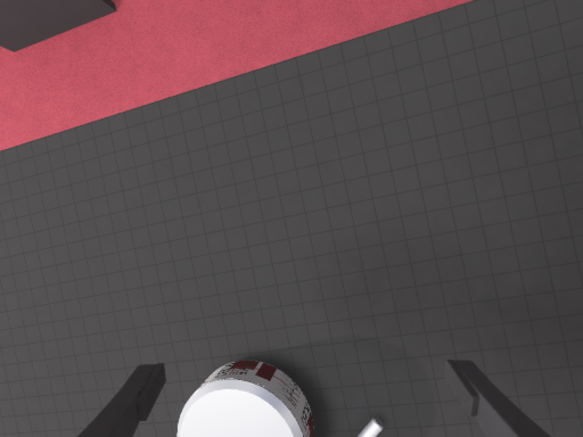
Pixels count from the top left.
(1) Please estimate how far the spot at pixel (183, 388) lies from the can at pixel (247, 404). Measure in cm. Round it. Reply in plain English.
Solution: Straight-line distance, the spot at pixel (183, 388) to the can at pixel (247, 404): 7 centimetres.
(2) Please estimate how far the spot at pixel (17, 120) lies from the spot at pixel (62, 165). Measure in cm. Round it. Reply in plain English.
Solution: Straight-line distance, the spot at pixel (17, 120) to the spot at pixel (62, 165): 153 centimetres.
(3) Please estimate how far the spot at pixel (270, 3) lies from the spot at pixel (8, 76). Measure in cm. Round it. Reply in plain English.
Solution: Straight-line distance, the spot at pixel (270, 3) to the spot at pixel (8, 76): 113 centimetres.
